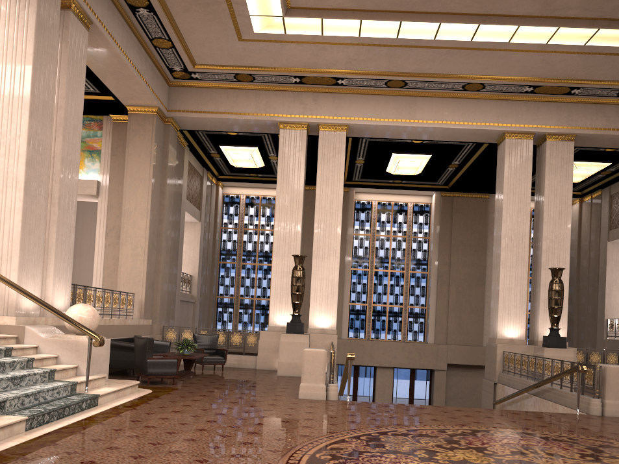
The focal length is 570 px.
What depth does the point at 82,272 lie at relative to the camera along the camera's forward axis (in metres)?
22.3

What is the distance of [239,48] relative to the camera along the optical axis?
1353cm

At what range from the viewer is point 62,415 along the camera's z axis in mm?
6263

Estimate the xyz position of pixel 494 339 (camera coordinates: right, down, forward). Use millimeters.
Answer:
(4709, 2731, 14312)

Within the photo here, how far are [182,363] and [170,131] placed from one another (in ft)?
19.7

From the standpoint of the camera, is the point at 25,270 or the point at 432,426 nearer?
the point at 432,426

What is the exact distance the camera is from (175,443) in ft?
17.4

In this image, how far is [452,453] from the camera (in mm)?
5512

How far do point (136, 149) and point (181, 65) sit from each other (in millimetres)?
2293

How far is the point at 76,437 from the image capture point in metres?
5.34

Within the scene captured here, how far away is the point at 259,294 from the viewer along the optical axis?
21.9 m

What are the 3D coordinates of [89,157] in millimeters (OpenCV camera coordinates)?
(-5751, -1923, 15328)

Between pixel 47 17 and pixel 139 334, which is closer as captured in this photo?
pixel 47 17

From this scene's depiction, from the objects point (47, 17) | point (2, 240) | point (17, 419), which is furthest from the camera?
point (47, 17)

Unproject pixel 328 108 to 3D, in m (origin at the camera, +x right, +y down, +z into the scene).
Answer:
(0.48, -3.12, 15.09)

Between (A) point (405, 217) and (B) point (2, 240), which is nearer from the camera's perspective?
(B) point (2, 240)

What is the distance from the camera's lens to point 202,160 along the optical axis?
1936cm

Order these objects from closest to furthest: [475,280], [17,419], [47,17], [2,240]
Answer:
[17,419], [2,240], [47,17], [475,280]

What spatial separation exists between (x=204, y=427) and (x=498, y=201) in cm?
1124

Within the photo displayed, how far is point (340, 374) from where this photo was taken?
20896 mm

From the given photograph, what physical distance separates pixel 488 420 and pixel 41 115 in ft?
26.3

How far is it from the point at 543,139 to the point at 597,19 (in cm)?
388

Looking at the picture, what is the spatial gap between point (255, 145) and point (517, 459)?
45.3ft
